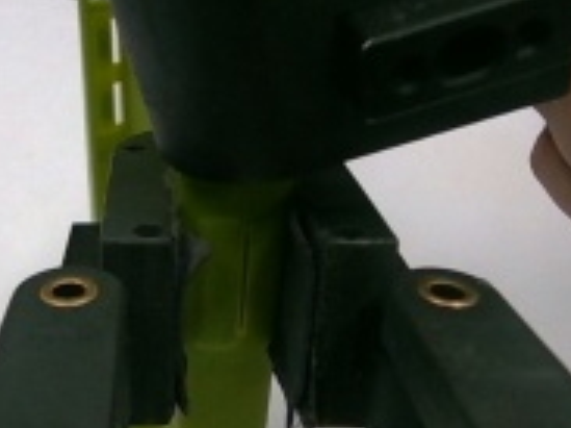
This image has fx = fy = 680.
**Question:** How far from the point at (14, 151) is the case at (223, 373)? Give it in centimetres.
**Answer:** I get 27.5 cm.

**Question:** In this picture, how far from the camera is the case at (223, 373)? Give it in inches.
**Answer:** About 3.9 in from the camera.

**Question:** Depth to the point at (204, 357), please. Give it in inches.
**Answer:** 3.9 in or so.

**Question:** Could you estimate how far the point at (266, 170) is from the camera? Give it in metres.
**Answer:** About 0.073 m from the camera.

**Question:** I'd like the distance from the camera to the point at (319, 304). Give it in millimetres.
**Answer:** 84 mm or so.

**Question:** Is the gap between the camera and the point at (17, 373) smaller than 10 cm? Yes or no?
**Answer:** Yes

